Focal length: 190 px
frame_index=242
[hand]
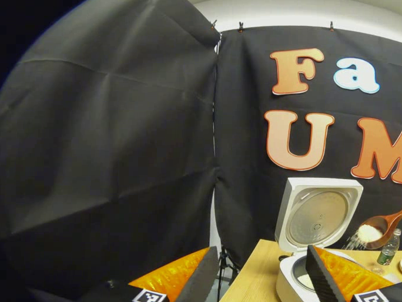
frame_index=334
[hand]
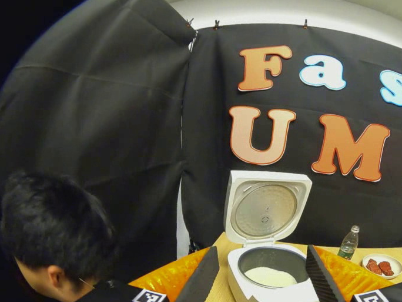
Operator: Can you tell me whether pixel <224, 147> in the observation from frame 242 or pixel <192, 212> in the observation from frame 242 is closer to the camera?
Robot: Pixel <192, 212> in the observation from frame 242.
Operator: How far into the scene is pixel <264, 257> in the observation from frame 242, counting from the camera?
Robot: 62.1 cm.
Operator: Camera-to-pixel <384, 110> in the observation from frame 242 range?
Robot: 53.7 cm.
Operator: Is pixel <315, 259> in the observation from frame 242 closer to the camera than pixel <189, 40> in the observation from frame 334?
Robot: Yes.
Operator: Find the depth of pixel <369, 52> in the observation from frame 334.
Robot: 58.4 cm.
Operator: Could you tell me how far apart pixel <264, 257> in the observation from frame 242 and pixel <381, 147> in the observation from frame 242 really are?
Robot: 76.9 cm.
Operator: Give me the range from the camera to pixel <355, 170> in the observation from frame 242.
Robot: 61.6 cm.
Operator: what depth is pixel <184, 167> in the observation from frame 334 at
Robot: 110.8 cm.
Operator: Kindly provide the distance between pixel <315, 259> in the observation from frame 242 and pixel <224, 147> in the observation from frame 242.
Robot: 96.4 cm.
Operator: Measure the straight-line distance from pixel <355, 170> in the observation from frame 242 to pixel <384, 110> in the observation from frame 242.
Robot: 37.3 cm.
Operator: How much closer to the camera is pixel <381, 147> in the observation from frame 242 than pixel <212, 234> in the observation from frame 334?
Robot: 54.7 cm.
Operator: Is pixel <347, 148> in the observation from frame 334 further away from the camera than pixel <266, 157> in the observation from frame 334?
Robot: No.
